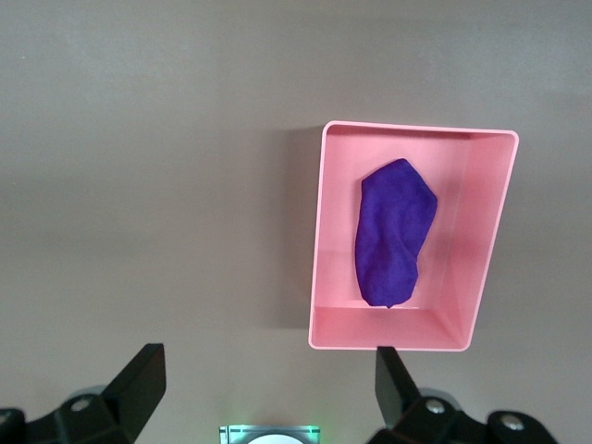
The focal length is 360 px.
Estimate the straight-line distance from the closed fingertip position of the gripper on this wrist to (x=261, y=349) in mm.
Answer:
503

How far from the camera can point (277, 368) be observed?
0.65 metres

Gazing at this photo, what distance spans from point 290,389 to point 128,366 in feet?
1.97

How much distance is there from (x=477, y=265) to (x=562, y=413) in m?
0.46

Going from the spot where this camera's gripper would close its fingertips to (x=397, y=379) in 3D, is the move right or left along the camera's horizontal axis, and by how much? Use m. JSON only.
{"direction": "right", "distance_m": 0.044}

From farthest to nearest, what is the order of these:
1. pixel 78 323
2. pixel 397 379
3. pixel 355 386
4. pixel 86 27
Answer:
pixel 355 386, pixel 78 323, pixel 86 27, pixel 397 379

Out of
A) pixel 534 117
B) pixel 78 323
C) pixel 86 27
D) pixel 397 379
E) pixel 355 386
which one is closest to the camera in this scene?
pixel 397 379

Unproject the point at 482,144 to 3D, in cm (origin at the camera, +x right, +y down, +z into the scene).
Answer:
(25.9, -11.1, 50.0)

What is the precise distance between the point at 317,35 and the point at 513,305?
550 mm

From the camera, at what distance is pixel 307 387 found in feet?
2.19

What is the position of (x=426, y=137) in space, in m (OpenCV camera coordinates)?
(0.189, -0.127, 0.525)

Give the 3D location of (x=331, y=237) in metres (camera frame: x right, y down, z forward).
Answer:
(0.053, 0.022, 0.572)

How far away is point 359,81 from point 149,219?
0.37 meters

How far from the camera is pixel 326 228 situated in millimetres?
567

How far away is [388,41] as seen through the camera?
48.4 cm

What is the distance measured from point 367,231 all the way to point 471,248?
15.3cm

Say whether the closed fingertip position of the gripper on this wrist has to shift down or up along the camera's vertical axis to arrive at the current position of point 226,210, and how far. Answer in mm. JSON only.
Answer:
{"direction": "up", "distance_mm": 80}

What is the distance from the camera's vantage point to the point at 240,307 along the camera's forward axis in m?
0.61

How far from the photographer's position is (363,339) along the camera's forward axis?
54.1cm

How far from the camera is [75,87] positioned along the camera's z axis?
0.49m

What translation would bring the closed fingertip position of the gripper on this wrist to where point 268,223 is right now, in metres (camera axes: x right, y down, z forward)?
(-0.035, -0.060, 0.397)

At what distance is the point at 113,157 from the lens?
1.708 ft

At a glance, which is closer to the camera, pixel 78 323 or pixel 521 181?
pixel 521 181

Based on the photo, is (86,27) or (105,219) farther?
(105,219)

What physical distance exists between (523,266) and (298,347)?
1.341 feet

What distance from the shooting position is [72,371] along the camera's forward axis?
0.64 metres
